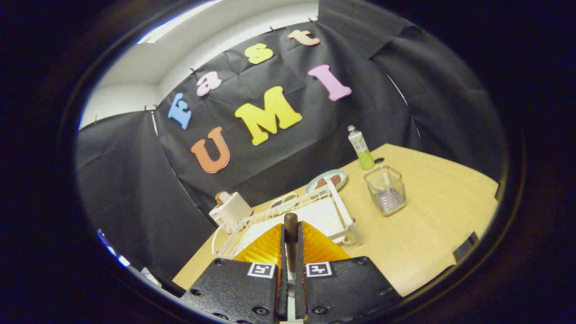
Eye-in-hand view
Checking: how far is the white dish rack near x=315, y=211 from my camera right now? I'd estimate 46.8 cm.
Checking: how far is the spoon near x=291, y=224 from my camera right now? I'd estimate 12.5 cm.
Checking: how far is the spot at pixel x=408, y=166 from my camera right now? I'd estimate 40.2 cm.
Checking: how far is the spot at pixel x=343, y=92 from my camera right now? I'd estimate 76.0 cm.
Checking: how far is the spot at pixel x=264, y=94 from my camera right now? I'd estimate 82.4 cm.
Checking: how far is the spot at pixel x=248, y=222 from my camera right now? I'd estimate 60.9 cm.
